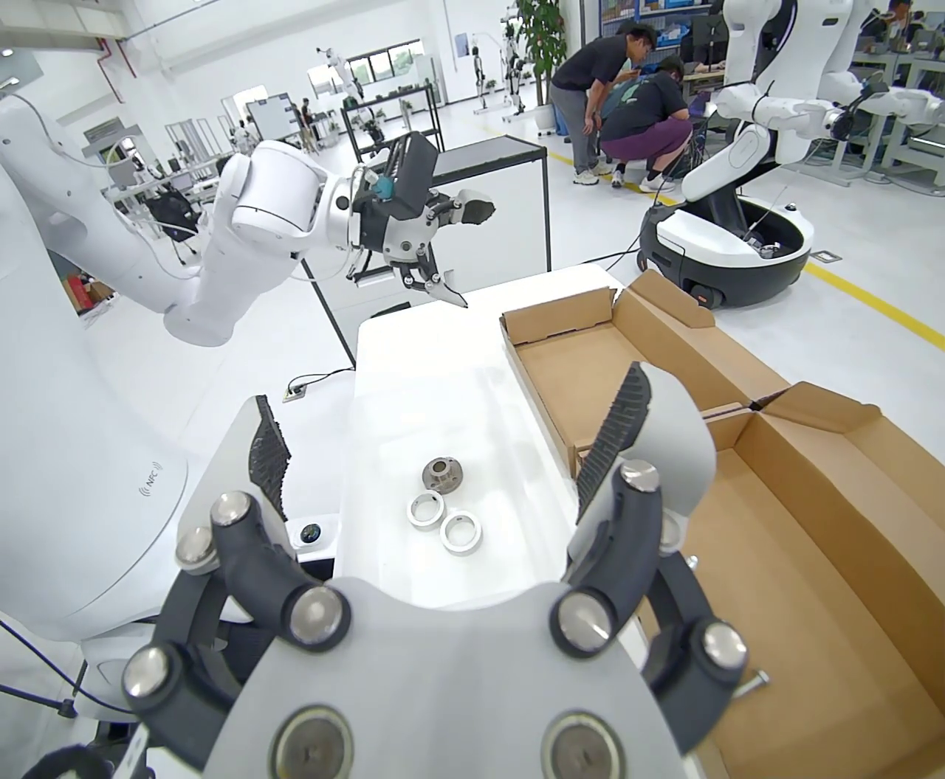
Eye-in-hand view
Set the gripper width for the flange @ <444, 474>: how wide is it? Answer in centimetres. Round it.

5

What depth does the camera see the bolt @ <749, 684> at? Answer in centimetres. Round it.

26

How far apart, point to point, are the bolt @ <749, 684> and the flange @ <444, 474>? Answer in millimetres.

354

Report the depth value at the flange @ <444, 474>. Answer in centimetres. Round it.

47

